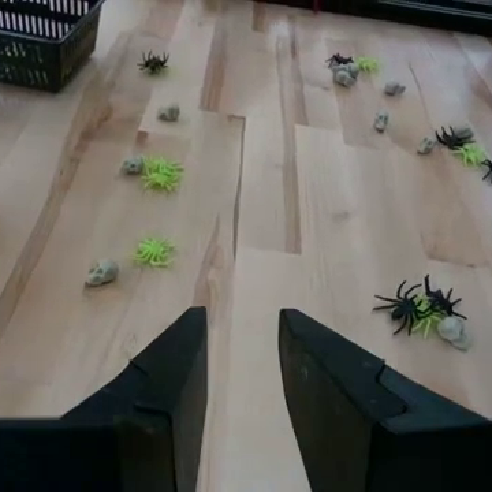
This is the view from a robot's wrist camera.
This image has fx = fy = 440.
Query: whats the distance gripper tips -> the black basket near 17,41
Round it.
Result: approximately 34 centimeters
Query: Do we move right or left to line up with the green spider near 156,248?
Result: left
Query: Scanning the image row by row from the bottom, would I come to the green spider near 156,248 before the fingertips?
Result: no
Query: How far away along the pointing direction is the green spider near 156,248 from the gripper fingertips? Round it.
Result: approximately 17 centimeters
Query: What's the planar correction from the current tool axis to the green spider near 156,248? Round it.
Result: 4 centimeters to the left; 4 centimeters down
